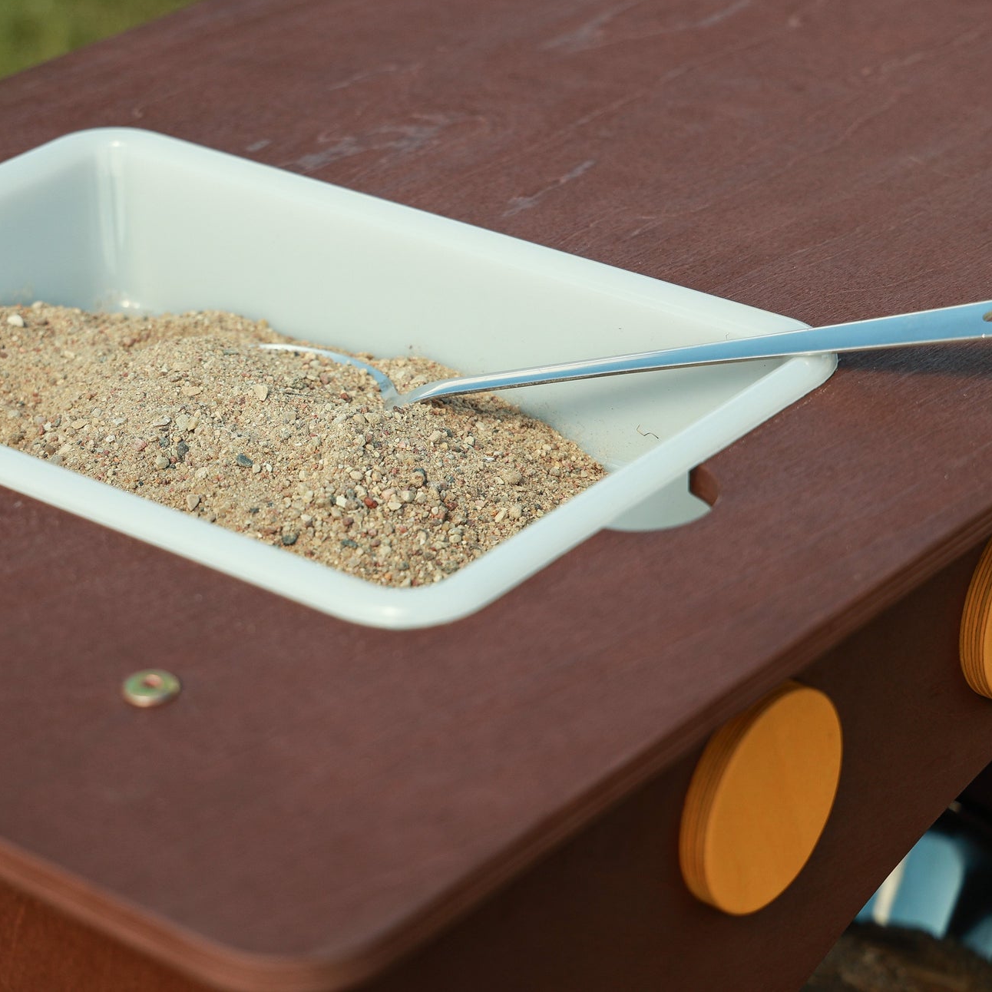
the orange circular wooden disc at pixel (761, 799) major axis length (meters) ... 0.069
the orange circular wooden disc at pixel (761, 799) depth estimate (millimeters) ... 695
